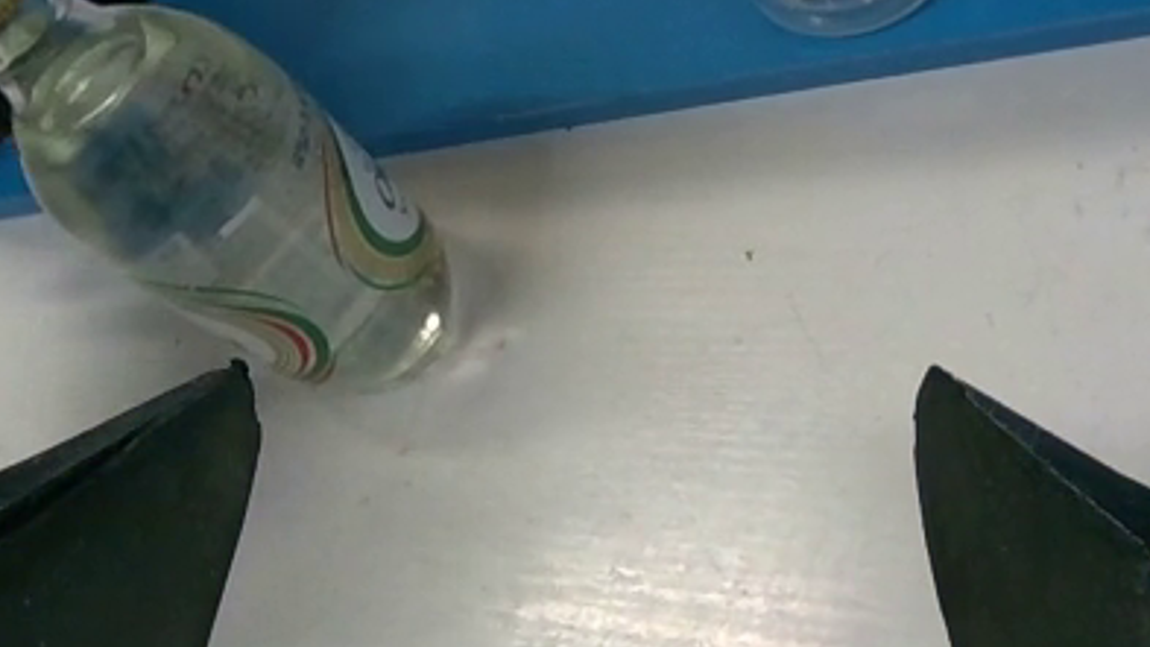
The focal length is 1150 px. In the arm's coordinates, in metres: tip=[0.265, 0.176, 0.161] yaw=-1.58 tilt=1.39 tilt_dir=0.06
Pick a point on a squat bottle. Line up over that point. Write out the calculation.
Squat bottle: pixel (256, 185)
Spot straight below the gripper: (836, 625)
Gap right in the picture ≈ -0.107 m
Gap up in the picture ≈ 0.088 m
Picture right, in the arm's axes = (cos(yaw), sin(yaw)) = (cos(-1.58), sin(-1.58)) = (-0.009, -1.000)
Picture up, in the arm's axes = (-sin(yaw), cos(yaw)) = (1.000, -0.009)
Move = gap right × picture right + gap up × picture up = -0.107 × (-0.009, -1.000) + 0.088 × (1.000, -0.009) = (0.089, 0.106) m
Goal = tip + move = (0.265, 0.176) + (0.089, 0.106) = (0.354, 0.282) m
Distance to move = √(0.089² + 0.106²) = 0.138 m
Lined up to begin with (within 0.02 m)? 0.138 ≥ 0.02, so no
